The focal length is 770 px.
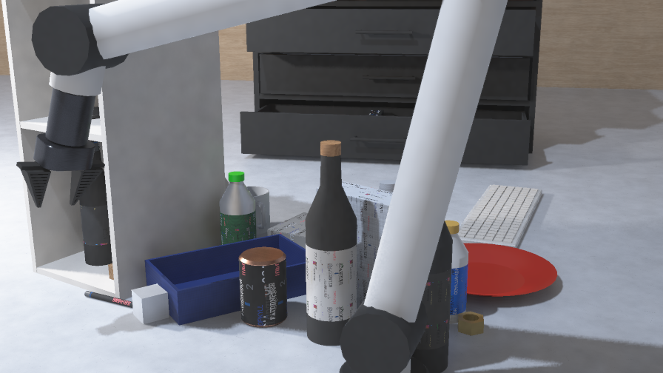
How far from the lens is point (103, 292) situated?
1326 millimetres

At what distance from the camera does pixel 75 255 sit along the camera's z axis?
148.4 cm

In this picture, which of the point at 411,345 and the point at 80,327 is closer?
the point at 411,345

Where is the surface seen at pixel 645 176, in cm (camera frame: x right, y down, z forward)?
(84.8, -2.7, 207.7)

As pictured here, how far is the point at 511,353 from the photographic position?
1120 millimetres

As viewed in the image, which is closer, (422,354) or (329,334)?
(422,354)

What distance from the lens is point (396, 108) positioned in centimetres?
244.1

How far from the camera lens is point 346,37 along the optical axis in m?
2.217

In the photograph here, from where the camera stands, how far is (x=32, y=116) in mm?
1371

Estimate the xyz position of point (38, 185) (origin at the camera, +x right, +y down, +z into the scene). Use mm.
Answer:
(-408, -2, 1072)

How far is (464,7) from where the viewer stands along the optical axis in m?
0.819

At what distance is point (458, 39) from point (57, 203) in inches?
35.96

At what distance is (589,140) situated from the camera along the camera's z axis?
8.282 feet

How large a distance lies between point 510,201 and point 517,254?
356mm

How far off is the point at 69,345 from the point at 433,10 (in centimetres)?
141.2

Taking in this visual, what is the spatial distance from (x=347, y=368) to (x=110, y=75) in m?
0.592

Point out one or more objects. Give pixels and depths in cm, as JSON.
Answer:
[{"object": "bin", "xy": [217, 269], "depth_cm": 140.3}, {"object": "bottle", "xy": [237, 211], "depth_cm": 141.4}]

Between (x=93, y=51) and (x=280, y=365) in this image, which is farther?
(x=280, y=365)
